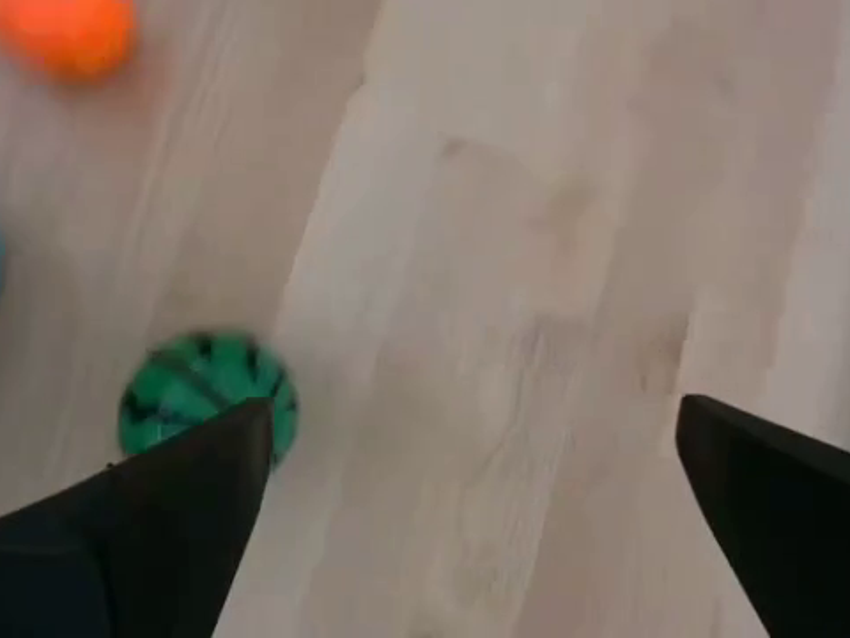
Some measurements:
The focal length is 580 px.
Counting only the direction the gripper points, the round toy watermelon is ahead of the jaw tips by 7 centimetres.
Aligning the TCP with the round toy watermelon requires a shift to the left.
